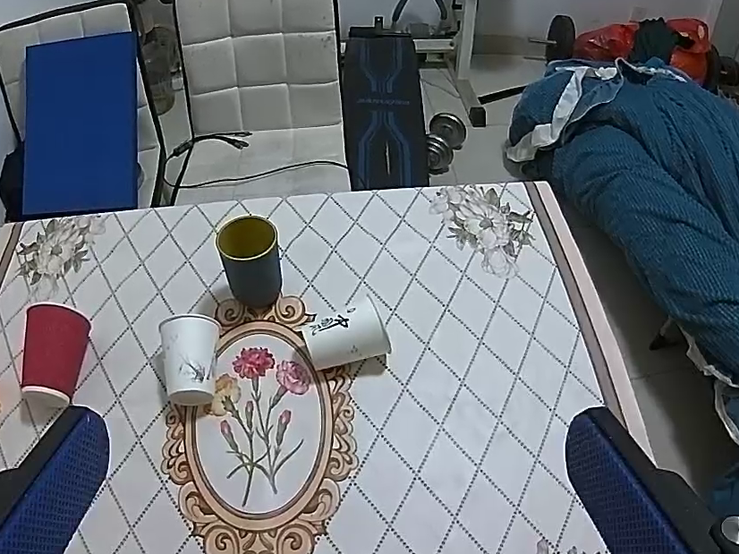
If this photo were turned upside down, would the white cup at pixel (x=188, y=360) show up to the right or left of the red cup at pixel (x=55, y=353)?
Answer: Left.
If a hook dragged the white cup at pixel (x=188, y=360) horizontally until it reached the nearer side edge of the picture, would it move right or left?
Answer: Left.
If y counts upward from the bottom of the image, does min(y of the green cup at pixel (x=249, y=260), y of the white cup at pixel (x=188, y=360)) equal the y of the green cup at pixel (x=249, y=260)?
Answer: No.
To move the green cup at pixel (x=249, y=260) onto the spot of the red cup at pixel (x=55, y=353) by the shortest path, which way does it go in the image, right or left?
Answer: Left.
